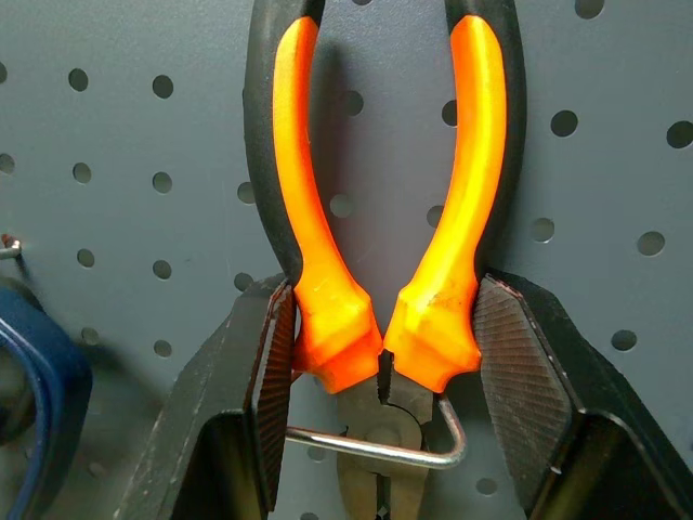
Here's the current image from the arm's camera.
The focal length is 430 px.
the pliers at (462, 217) z distance from camera: 8.4 cm
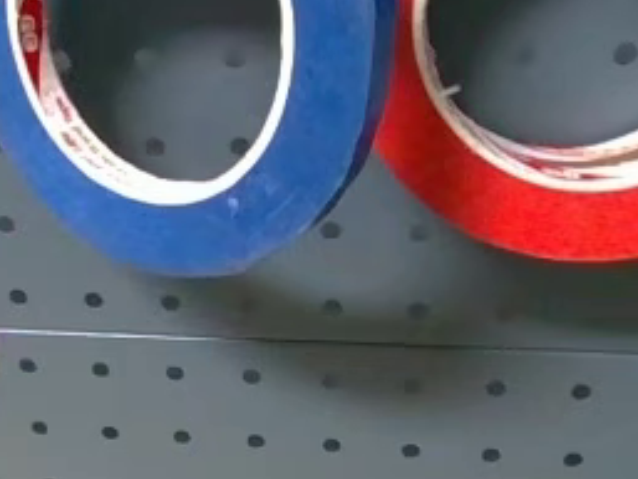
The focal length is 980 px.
pixel (135, 249) z distance from camera: 23.5 cm
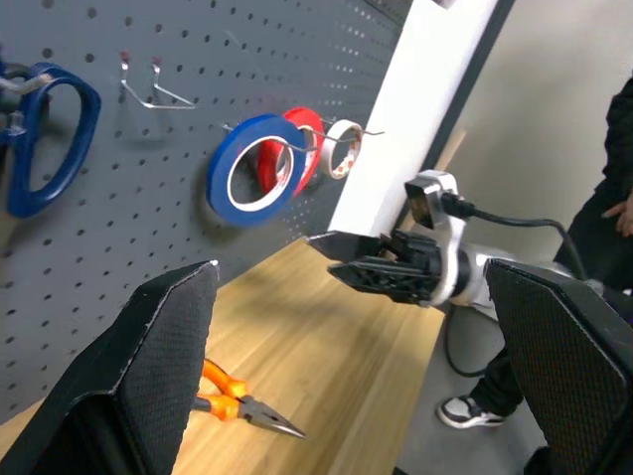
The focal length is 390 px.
pixel (301, 77) z distance from camera: 42.3 cm
